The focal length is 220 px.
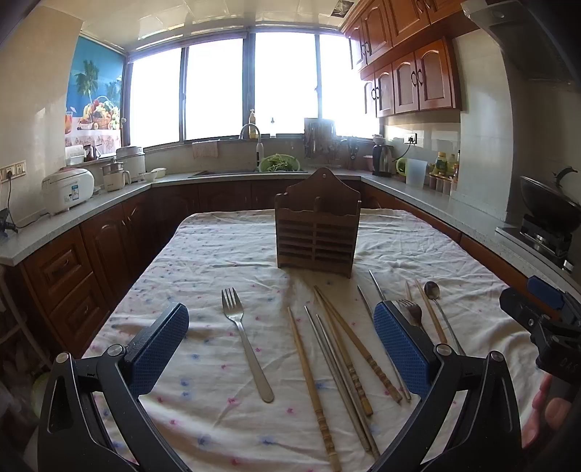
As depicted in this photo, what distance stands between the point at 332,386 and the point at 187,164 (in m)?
2.048

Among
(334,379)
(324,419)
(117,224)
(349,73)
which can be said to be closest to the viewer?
(324,419)

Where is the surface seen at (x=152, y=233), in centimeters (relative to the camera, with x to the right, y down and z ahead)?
(-90.3, -3.3, 142.1)

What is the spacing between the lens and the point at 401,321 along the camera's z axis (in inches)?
3.39

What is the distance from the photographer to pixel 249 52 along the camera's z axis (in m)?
1.627

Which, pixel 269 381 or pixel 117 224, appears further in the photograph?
pixel 117 224

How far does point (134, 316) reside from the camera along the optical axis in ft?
0.926

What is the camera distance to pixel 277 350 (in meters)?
0.250

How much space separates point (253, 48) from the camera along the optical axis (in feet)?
5.280

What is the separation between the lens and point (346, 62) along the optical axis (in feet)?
5.218

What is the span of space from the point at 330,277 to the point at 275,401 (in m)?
0.257

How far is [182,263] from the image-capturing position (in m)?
0.446

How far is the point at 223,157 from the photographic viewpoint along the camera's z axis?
183.8 centimetres

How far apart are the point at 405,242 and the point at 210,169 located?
1750 mm

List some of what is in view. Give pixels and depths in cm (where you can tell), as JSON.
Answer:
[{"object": "fork", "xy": [245, 339], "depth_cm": 26.4}, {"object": "wok", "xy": [548, 207]}, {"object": "wooden slatted utensil holder", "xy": [316, 231], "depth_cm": 38.8}, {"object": "white dotted cloth", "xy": [218, 261], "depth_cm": 45.4}, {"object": "rice cooker", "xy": [66, 190]}]

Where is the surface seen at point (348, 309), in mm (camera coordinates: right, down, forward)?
(105, 108, 319)

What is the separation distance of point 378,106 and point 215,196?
1.460 metres

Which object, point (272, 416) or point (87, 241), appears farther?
point (87, 241)
